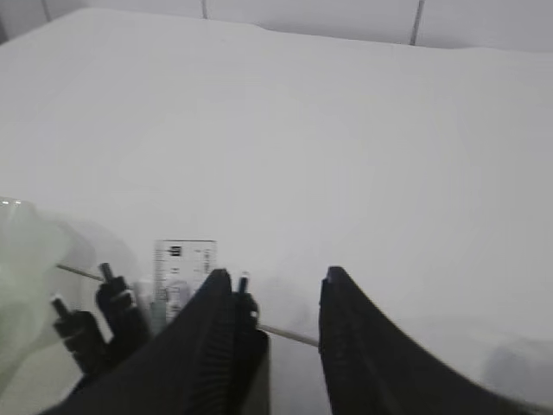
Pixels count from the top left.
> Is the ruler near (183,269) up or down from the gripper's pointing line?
You'd move down.
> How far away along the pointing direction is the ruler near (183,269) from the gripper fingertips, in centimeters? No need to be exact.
8 centimeters ahead.
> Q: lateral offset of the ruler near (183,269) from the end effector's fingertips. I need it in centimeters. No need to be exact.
4 centimeters left.
